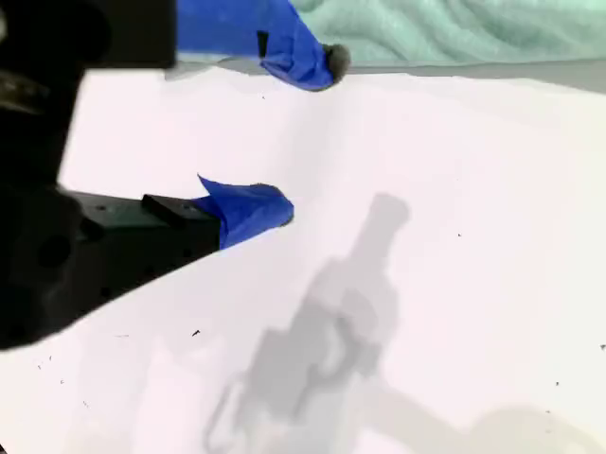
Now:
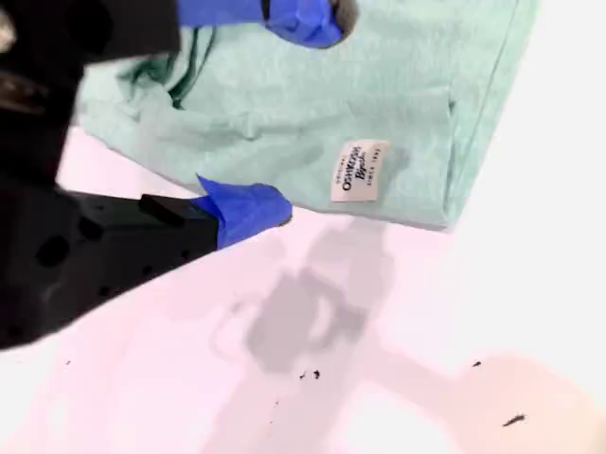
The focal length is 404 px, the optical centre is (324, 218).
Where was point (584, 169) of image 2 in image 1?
out of view
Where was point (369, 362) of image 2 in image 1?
out of view
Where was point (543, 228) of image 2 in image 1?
out of view
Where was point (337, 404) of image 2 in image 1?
out of view
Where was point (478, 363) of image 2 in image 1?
out of view
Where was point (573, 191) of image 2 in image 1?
out of view
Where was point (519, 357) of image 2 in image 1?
out of view
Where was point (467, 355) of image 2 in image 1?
out of view
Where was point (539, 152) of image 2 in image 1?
out of view
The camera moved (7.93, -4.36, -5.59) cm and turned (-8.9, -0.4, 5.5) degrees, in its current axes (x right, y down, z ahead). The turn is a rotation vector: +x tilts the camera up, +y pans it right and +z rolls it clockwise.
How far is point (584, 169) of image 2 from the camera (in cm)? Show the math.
Same point in image 1: out of view, so can't triangulate
Estimated depth ≈ 11.4 cm
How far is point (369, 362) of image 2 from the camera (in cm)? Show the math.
Same point in image 1: out of view, so can't triangulate
Estimated depth ≈ 14.8 cm
